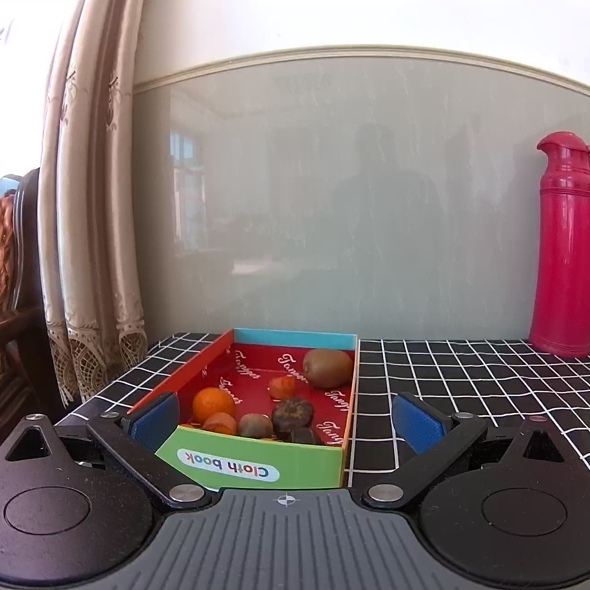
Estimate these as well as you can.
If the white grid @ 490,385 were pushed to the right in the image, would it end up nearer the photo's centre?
no

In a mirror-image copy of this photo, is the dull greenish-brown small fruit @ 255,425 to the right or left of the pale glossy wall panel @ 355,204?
right

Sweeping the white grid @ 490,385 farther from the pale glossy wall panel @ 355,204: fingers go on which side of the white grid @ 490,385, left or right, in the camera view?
left

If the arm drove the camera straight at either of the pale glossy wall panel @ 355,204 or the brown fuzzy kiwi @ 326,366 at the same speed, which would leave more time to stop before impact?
the pale glossy wall panel

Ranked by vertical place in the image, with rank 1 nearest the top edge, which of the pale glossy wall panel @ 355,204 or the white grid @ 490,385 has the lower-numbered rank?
the pale glossy wall panel

